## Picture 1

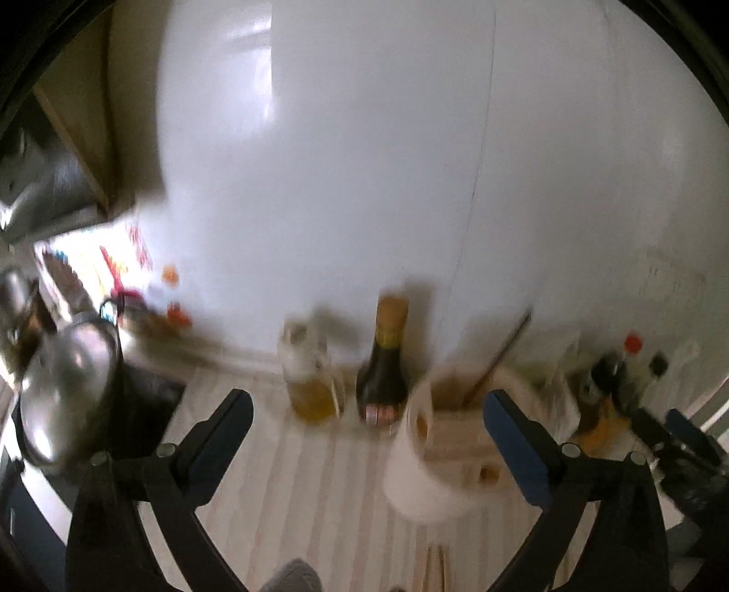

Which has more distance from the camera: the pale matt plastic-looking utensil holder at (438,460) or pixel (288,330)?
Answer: pixel (288,330)
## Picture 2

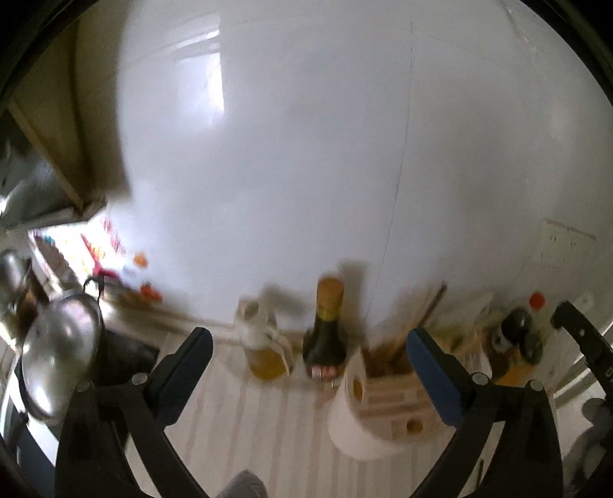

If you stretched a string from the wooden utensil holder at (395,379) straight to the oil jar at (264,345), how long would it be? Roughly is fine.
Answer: 7 in
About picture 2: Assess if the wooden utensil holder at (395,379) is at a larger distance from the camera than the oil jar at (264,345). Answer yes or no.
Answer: no
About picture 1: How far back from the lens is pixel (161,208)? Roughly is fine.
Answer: 11 in
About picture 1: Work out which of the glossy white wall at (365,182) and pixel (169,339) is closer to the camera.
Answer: the glossy white wall at (365,182)
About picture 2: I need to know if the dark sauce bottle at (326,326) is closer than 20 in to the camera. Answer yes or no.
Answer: yes
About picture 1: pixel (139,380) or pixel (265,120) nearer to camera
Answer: pixel (265,120)
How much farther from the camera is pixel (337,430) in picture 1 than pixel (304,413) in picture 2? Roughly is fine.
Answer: 2 in
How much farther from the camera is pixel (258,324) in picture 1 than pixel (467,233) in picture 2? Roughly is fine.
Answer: 6 in
